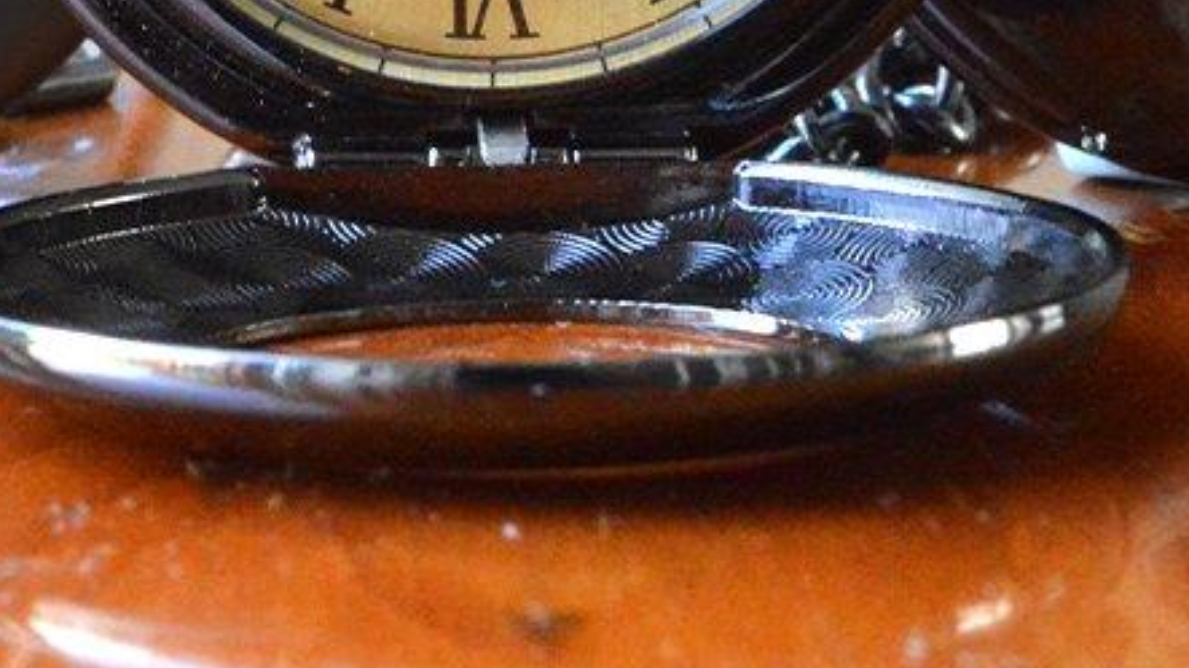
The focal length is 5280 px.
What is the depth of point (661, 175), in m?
0.223
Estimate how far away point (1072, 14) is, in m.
0.245
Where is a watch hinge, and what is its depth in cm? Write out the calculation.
Position in the image: (489, 148)
Opposite edges: (291, 148), (699, 146)
Span in pixels = sqrt((699 - 291)**2 + (148 - 146)**2) = 408 px
True span ~ 1.8 cm
Depth = focal length * true span / span in pixels = 5280 * 1.8 / 408 = 23.3 cm
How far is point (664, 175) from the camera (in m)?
0.223
